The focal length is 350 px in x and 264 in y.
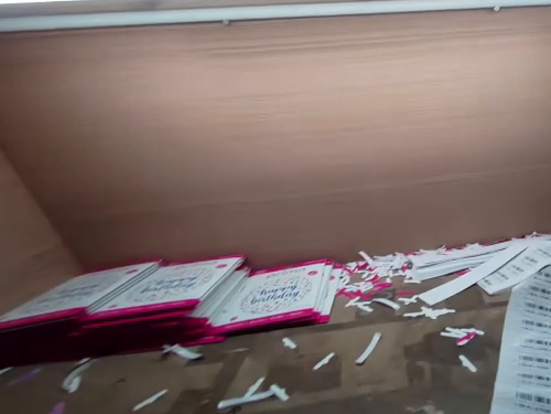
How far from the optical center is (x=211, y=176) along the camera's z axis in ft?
2.42

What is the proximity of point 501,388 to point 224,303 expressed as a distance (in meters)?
0.46

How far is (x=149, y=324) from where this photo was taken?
0.60 meters

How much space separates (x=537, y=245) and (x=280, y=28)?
642 millimetres

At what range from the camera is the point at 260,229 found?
734 millimetres

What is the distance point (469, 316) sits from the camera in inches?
17.26

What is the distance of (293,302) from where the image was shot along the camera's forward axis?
592mm

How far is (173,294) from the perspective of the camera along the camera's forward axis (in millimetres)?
631

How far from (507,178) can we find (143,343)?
26.93 inches

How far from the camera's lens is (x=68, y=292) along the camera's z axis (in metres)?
0.72

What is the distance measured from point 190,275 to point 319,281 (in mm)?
209

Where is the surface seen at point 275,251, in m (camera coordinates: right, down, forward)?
(0.004, 0.115, 0.741)

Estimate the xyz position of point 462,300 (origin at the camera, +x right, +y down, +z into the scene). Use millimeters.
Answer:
(272, 196, 481)

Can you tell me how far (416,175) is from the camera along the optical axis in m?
0.62

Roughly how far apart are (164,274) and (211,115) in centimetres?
36.8

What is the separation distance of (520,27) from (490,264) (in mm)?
540

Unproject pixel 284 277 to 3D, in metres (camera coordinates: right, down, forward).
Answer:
(0.018, 0.170, 0.686)

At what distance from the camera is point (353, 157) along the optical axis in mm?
641
